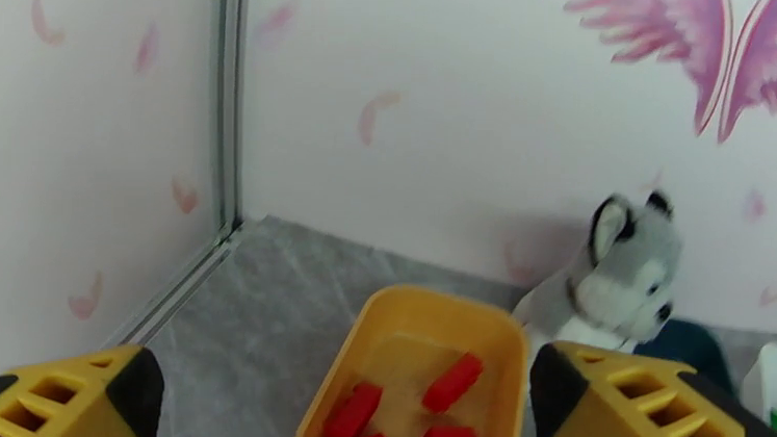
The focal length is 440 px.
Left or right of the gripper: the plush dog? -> right
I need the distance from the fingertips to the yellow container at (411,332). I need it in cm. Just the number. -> 37.7
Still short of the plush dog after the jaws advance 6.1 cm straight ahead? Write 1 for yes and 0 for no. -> 1
